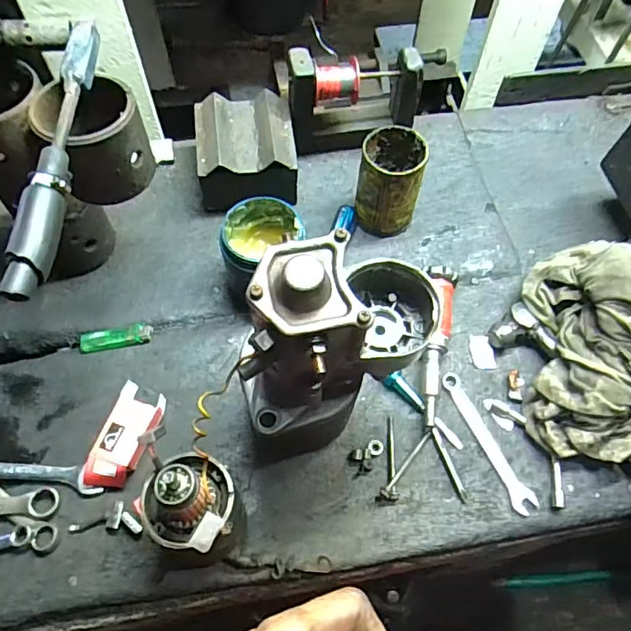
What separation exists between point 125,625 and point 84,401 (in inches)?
8.98

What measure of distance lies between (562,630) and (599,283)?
1037mm

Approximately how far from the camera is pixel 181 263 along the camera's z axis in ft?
2.128

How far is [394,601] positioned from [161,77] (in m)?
1.088

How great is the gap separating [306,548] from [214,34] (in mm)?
2084

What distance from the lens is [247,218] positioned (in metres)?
0.584

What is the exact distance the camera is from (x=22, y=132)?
0.447m

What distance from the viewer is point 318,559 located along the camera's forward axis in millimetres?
483

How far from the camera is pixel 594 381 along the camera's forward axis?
1.644ft

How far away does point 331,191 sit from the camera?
70.4 centimetres

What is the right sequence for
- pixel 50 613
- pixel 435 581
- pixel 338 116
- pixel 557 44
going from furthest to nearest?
1. pixel 435 581
2. pixel 557 44
3. pixel 338 116
4. pixel 50 613

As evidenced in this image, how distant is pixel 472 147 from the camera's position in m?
0.757

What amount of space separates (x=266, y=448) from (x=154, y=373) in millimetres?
155

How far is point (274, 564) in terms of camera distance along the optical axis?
1.579 ft

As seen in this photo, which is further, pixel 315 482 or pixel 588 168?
pixel 588 168

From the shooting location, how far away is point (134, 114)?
0.453m

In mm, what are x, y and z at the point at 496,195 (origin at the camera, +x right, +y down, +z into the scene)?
(252, -167, 715)

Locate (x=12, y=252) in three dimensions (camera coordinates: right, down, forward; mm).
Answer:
(-210, -44, 356)

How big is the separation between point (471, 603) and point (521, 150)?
1002 millimetres

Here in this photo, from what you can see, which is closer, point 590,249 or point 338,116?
point 590,249

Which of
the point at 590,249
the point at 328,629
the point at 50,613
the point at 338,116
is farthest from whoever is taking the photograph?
the point at 338,116

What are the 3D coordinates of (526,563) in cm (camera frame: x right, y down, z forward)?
(49.7, 58.2, 120.8)

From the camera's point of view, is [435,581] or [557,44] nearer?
[557,44]
